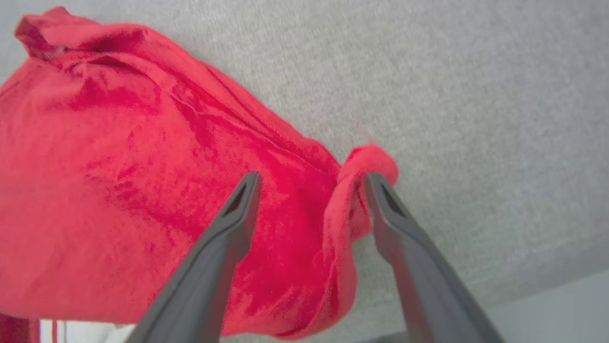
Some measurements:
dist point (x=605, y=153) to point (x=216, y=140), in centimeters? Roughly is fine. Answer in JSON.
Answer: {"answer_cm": 22}
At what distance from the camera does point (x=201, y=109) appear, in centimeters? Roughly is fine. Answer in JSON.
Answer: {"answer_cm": 19}
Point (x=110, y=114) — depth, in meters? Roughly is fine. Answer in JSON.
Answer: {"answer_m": 0.21}
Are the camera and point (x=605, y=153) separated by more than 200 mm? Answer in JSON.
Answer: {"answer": false}
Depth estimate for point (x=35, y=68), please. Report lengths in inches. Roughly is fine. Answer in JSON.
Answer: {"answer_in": 8}
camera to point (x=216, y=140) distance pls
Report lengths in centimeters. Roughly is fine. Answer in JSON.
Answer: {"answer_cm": 18}
